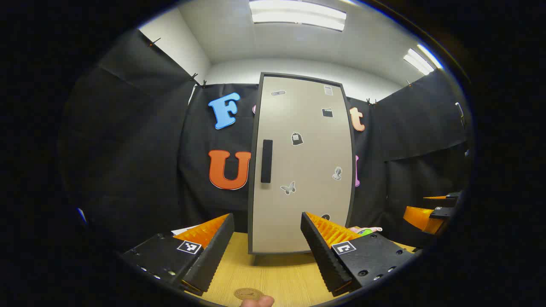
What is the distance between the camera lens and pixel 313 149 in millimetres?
442

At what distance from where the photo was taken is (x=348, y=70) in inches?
58.26

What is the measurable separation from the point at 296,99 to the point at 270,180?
0.34m

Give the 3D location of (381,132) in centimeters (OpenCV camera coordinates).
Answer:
(93.6, -21.0, 87.9)

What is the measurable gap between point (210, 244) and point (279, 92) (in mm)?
535

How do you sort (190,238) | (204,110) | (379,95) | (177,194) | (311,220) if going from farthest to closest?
(379,95), (204,110), (177,194), (311,220), (190,238)

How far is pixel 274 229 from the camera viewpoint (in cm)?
39.3

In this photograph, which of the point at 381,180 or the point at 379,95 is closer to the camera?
the point at 381,180

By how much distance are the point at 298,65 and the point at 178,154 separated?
1.87m

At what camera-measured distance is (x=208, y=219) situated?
78.0 centimetres

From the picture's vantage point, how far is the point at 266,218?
39.7 centimetres

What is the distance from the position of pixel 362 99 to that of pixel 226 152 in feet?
4.58

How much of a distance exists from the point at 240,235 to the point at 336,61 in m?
2.60

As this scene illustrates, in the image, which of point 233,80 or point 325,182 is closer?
point 325,182

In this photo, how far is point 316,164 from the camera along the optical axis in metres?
0.43

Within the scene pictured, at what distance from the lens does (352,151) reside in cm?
44.1

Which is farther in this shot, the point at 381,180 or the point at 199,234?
the point at 381,180

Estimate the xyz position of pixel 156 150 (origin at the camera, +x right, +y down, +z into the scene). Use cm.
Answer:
(-74.0, -2.7, 64.9)

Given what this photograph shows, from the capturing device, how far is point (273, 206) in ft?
1.33

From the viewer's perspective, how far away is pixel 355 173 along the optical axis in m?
0.43

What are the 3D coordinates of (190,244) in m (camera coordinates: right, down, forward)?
(-0.059, 0.076, 0.065)

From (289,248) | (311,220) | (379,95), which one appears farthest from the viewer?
(379,95)

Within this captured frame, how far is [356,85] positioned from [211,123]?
1924mm
